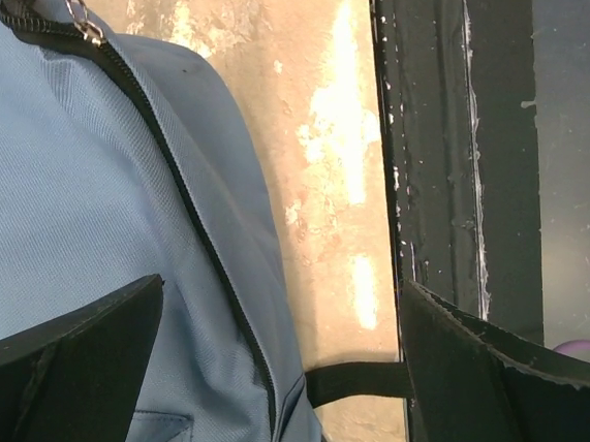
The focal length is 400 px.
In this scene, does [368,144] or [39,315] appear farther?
[368,144]

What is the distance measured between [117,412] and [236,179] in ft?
0.448

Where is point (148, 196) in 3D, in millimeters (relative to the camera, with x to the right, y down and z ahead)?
(-56, -9, 155)

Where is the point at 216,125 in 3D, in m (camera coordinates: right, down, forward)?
(-0.043, -0.052, 0.221)

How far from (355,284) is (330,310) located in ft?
0.093

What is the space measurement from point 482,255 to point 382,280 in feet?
0.256

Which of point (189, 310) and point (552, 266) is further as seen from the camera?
point (552, 266)

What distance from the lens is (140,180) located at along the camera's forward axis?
0.155 meters

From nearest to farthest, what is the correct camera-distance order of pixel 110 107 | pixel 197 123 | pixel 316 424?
pixel 110 107, pixel 197 123, pixel 316 424

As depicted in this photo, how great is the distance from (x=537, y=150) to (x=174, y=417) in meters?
0.302

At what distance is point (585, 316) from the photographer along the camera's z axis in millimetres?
314

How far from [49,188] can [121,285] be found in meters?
0.056

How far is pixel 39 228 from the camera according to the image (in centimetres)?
18.4

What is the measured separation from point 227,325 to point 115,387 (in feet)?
0.201

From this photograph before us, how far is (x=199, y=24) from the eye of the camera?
0.288 meters

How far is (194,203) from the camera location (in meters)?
0.156

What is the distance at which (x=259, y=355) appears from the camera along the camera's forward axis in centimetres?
17.3

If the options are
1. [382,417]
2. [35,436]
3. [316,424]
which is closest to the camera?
[35,436]

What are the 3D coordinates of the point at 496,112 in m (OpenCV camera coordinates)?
(0.150, -0.081, 0.296)

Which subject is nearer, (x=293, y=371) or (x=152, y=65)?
(x=152, y=65)

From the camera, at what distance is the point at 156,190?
153mm

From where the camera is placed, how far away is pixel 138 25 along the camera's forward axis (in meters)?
0.286

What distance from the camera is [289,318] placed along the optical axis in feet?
0.766
